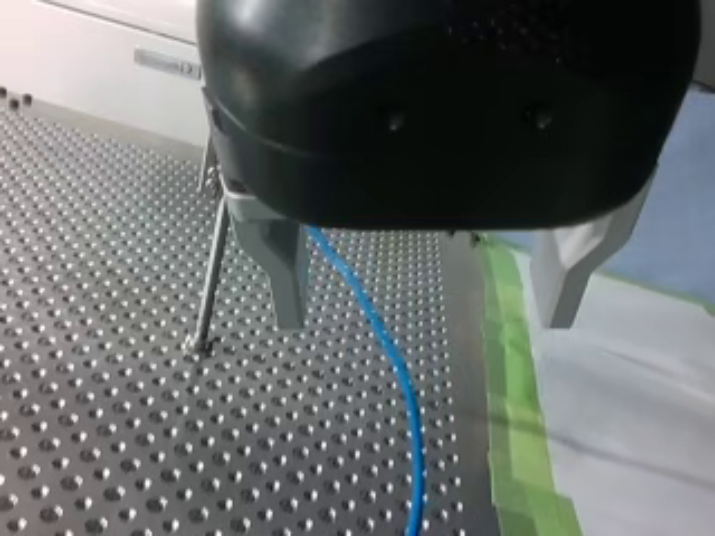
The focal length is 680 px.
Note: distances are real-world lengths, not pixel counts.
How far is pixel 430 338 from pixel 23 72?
1.049 meters

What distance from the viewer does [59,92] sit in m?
1.255

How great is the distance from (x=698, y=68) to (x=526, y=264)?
698 millimetres

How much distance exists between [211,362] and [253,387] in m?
0.033

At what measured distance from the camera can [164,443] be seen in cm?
35.3

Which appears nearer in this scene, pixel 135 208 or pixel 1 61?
pixel 135 208

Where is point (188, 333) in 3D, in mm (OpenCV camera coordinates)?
(-111, 44, 450)

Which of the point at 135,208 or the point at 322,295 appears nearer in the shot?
the point at 322,295

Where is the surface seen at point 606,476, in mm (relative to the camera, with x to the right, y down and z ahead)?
(162, 136, 435)

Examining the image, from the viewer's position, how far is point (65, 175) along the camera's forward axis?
627mm

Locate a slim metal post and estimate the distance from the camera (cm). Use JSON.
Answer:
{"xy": [213, 269], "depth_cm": 41.6}

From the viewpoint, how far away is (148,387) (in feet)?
1.279

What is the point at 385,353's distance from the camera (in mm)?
492

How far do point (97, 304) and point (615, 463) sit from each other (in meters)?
0.363

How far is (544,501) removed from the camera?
1.288ft

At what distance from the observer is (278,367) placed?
44.2 centimetres

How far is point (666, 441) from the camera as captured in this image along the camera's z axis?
509 millimetres

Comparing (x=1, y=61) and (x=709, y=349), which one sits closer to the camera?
(x=709, y=349)
